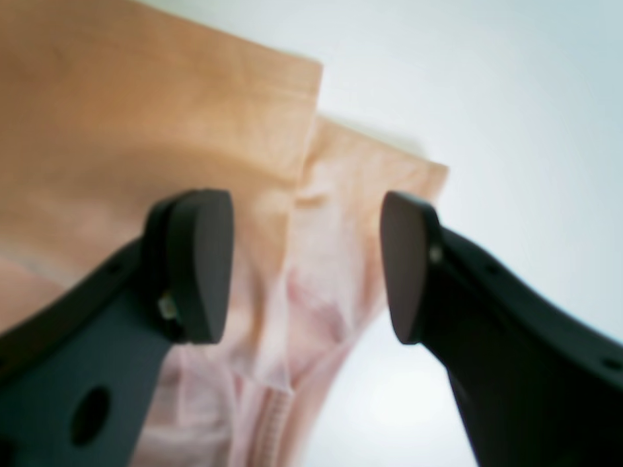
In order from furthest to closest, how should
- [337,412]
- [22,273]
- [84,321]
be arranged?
[337,412]
[22,273]
[84,321]

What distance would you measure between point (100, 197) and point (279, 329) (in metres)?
0.107

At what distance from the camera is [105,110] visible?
0.532 ft

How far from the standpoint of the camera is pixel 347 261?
0.626ft

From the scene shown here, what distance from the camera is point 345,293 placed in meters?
0.194

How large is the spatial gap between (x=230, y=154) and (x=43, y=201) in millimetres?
86

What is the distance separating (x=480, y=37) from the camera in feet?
0.650

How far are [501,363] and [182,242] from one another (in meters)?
0.067

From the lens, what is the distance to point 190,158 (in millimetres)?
171

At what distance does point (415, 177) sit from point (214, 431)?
172 mm

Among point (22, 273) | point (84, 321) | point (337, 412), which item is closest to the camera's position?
point (84, 321)

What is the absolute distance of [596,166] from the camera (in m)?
0.221

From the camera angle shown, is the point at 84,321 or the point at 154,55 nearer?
the point at 84,321

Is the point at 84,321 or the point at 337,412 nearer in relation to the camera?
the point at 84,321

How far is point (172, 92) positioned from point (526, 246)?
0.214m

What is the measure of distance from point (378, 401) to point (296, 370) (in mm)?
58

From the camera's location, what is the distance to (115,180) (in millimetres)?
164

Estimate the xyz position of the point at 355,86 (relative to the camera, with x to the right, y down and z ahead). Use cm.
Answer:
(2.2, -7.5, 18.6)

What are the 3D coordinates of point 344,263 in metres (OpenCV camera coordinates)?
(0.017, 0.016, 0.191)

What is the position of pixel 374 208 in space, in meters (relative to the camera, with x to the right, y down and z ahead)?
(0.033, -0.013, 0.188)

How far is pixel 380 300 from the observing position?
0.662ft

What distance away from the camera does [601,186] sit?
22.4 cm
